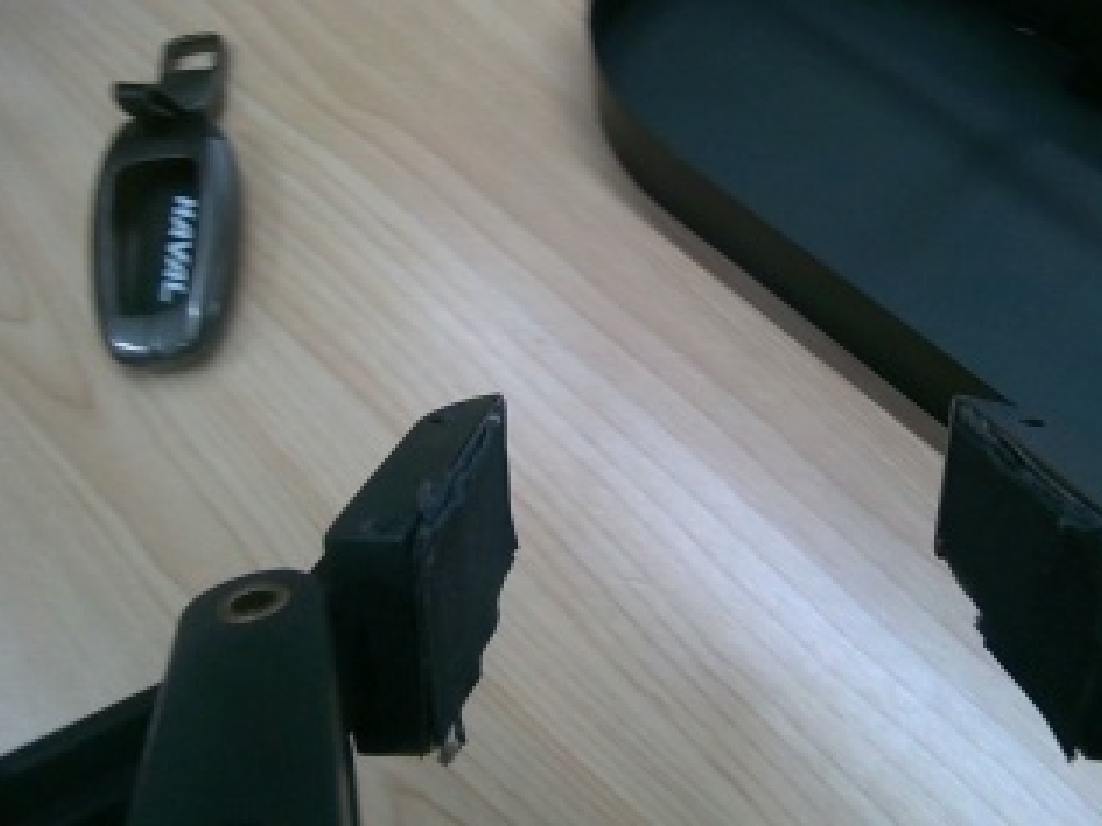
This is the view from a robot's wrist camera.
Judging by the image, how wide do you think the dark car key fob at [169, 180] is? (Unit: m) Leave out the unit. 0.039
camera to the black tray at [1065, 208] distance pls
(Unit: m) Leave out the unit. 0.248
